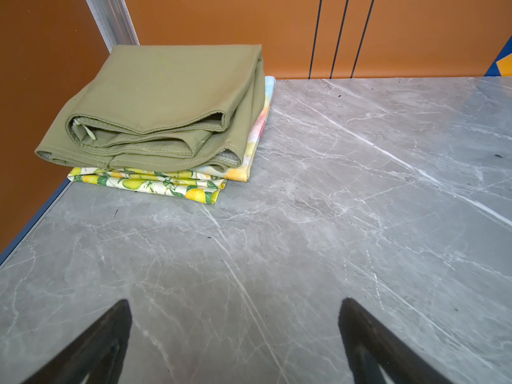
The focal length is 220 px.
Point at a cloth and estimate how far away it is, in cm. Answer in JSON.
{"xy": [168, 108], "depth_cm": 21.9}
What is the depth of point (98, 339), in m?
0.07
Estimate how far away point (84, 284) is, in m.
0.17
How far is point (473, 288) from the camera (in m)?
0.15
